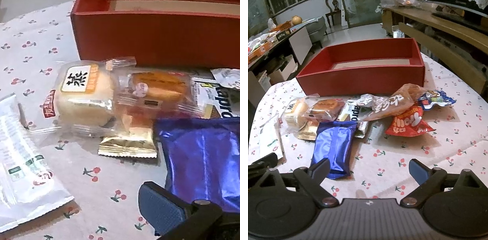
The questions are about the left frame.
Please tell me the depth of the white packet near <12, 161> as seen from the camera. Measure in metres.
0.25 m
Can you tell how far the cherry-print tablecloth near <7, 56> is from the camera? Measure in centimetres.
36 cm
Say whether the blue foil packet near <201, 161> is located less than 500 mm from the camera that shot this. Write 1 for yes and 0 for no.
1
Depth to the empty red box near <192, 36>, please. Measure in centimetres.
29 cm
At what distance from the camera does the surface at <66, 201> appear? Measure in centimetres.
22 cm
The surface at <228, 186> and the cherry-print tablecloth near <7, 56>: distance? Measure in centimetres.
30 cm
